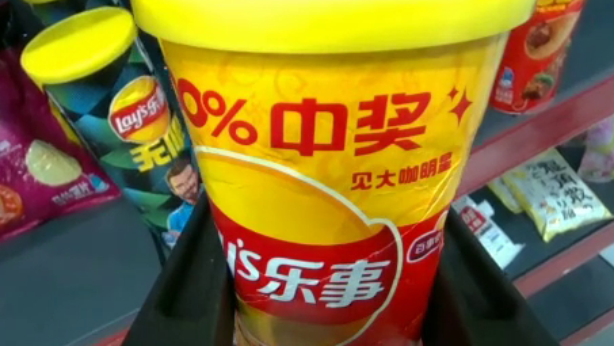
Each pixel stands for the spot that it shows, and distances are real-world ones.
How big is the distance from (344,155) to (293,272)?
0.027 meters

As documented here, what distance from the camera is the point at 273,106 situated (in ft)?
0.213

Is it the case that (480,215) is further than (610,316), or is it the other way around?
(610,316)

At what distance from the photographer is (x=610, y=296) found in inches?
45.15

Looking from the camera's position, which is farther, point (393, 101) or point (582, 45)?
point (582, 45)

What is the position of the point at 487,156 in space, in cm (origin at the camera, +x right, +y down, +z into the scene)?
(16.7, -1.4, 42.4)

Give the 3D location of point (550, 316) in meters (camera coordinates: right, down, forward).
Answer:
(0.613, 0.364, 1.125)

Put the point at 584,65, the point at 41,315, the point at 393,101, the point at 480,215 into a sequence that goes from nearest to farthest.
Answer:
the point at 393,101
the point at 41,315
the point at 584,65
the point at 480,215

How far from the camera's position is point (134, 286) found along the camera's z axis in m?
0.382

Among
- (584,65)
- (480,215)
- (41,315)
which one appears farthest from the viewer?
(480,215)

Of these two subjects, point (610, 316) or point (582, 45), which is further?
point (610, 316)

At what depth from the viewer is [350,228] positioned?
0.250 feet

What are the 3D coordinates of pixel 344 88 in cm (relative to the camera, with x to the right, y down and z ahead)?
(0.5, -1.1, 6.2)

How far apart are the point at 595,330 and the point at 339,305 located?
132.7 cm

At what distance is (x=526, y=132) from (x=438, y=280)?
0.385m

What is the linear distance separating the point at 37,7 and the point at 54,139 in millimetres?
154

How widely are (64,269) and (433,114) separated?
1.444ft

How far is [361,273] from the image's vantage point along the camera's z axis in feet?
0.269

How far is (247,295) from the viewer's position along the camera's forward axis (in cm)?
9.1

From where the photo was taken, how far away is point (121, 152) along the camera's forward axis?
0.288m

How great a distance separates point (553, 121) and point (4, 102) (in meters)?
0.533

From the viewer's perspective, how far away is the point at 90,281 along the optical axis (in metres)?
0.397

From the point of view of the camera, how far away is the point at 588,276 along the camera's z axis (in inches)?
46.64
